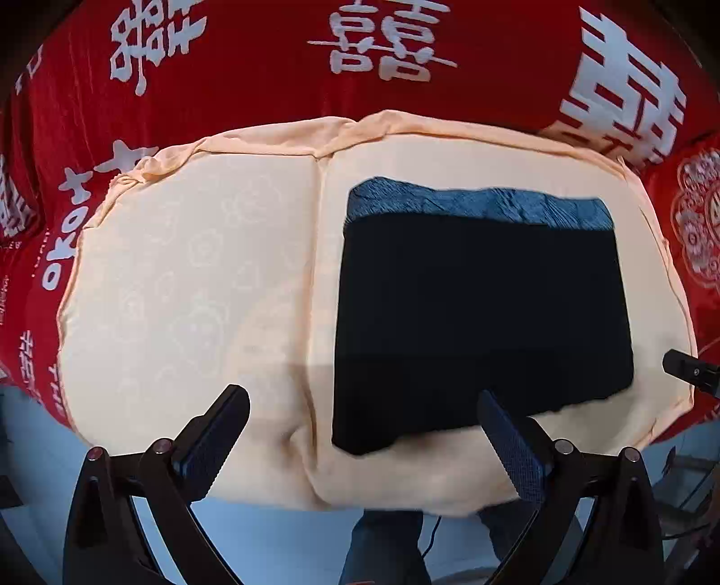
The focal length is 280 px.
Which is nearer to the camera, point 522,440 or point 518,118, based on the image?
point 522,440

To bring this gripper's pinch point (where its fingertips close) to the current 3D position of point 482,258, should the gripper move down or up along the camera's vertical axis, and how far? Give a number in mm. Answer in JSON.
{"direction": "up", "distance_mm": 69}

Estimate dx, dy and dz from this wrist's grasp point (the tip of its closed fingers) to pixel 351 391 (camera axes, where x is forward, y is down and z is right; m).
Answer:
(0.053, 0.025, -0.006)

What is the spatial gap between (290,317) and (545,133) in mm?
478

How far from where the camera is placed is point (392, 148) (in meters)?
0.33

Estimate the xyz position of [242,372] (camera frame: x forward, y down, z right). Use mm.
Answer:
(254, 67, -118)

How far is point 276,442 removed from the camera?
0.797ft

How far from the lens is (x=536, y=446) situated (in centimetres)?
6.3

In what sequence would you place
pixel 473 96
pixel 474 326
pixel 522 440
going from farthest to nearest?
pixel 473 96 → pixel 474 326 → pixel 522 440

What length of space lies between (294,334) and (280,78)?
0.34 m

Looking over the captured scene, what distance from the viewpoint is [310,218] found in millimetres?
318

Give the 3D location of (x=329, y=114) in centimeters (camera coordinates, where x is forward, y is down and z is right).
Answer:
(32.3, -27.0, -4.5)

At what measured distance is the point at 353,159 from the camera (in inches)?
13.27

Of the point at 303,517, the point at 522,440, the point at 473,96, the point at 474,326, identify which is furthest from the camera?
the point at 303,517

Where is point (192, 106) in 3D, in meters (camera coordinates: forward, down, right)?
(0.271, -0.291, -0.248)

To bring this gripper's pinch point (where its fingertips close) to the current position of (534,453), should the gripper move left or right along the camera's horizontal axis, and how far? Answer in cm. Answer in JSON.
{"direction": "right", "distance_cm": 5.1}

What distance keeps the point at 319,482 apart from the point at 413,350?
0.19 metres

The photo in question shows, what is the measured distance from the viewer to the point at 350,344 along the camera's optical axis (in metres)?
0.19

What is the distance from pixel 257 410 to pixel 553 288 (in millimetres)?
289

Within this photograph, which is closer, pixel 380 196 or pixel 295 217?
pixel 380 196

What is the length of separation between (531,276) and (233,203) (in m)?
0.34

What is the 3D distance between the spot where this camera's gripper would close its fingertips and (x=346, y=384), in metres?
0.06

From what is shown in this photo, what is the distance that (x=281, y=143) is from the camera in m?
0.34

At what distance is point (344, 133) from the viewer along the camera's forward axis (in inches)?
12.87

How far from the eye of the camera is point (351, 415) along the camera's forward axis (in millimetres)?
180

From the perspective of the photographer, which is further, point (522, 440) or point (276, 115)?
point (276, 115)

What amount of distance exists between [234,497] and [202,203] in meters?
0.37
